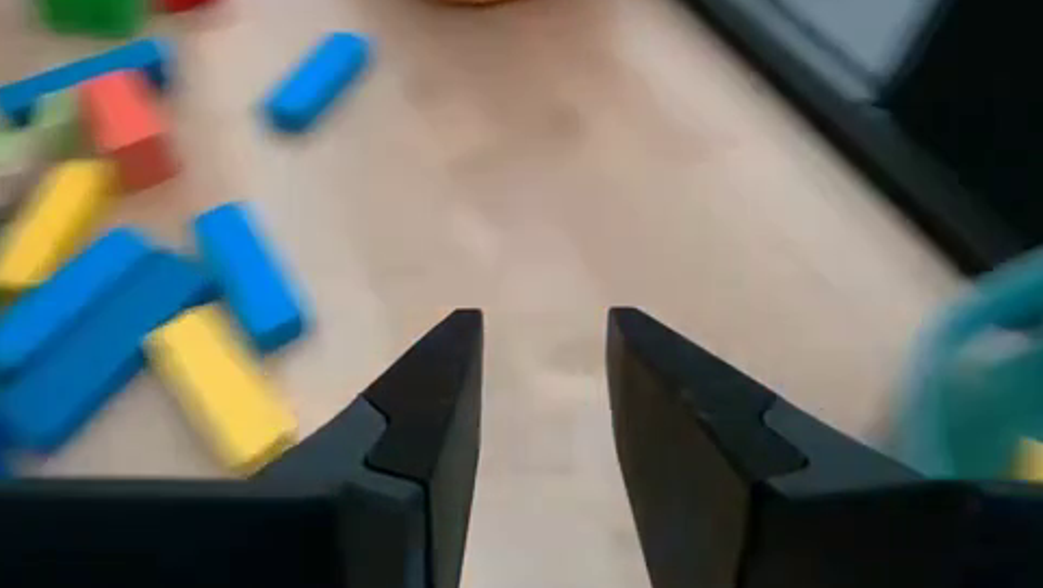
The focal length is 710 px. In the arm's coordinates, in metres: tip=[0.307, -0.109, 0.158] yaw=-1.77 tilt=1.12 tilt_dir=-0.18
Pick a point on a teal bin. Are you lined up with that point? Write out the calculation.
Teal bin: pixel (1039, 365)
Where the gripper would land if it went straight down: below the image
Offset right in the image ~ 0.169 m
Offset up in the image ~ 0.060 m
Image right, in the arm's axes = (cos(yaw), sin(yaw)) = (cos(-1.77), sin(-1.77)) = (-0.198, -0.980)
Image up, in the arm's axes = (-sin(yaw), cos(yaw)) = (0.980, -0.198)
Move = offset right * image right + offset up * image up = 0.169 * (-0.198, -0.980) + 0.060 * (0.980, -0.198) = (0.025, -0.178) m
Goal = tip + move = (0.307, -0.109) + (0.025, -0.178) = (0.332, -0.287) m
Length of the move = sqrt(0.025**2 + (-0.178)**2) = 0.180 m
Lined up (within 0.02 m)? 0.180 >= 0.02, so no
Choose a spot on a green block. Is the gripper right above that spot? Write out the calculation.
Green block: pixel (89, 3)
Where the gripper would land if it went straight down: below the image
Offset right in the image ~ -0.250 m
Offset up in the image ~ 0.320 m
Image right, in the arm's axes = (cos(yaw), sin(yaw)) = (cos(-1.77), sin(-1.77)) = (-0.198, -0.980)
Image up, in the arm's axes = (-sin(yaw), cos(yaw)) = (0.980, -0.198)
Move = offset right * image right + offset up * image up = -0.250 * (-0.198, -0.980) + 0.320 * (0.980, -0.198) = (0.363, 0.182) m
Goal = tip + move = (0.307, -0.109) + (0.363, 0.182) = (0.670, 0.073) m
Length of the move = sqrt(0.363**2 + 0.182**2) = 0.406 m
Lined up (within 0.02 m)? 0.406 >= 0.02, so no
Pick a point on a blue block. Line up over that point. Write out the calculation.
Blue block: pixel (322, 79)
Where the gripper would land if it went straight down: below the image
Offset right in the image ~ -0.102 m
Offset up in the image ~ 0.259 m
Image right, in the arm's axes = (cos(yaw), sin(yaw)) = (cos(-1.77), sin(-1.77)) = (-0.198, -0.980)
Image up, in the arm's axes = (-sin(yaw), cos(yaw)) = (0.980, -0.198)
Move = offset right * image right + offset up * image up = -0.102 * (-0.198, -0.980) + 0.259 * (0.980, -0.198) = (0.274, 0.049) m
Goal = tip + move = (0.307, -0.109) + (0.274, 0.049) = (0.581, -0.060) m
Length of the move = sqrt(0.274**2 + 0.049**2) = 0.278 m
Lined up before moving (within 0.02 m)? 0.278 >= 0.02, so no
